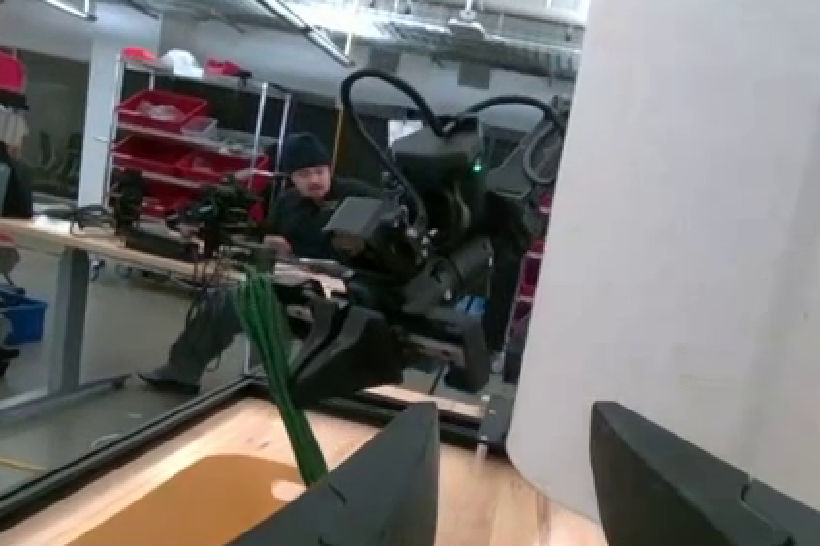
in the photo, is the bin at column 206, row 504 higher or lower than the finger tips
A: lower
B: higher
A
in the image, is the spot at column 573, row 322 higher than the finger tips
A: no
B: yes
B
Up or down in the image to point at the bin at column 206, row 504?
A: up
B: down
B
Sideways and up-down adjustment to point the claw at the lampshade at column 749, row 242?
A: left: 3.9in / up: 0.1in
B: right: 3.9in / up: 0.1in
B
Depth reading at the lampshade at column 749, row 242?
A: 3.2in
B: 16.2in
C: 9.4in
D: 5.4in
C
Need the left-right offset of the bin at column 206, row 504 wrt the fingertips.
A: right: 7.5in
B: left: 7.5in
B
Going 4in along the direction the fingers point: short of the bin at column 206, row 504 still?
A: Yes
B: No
A
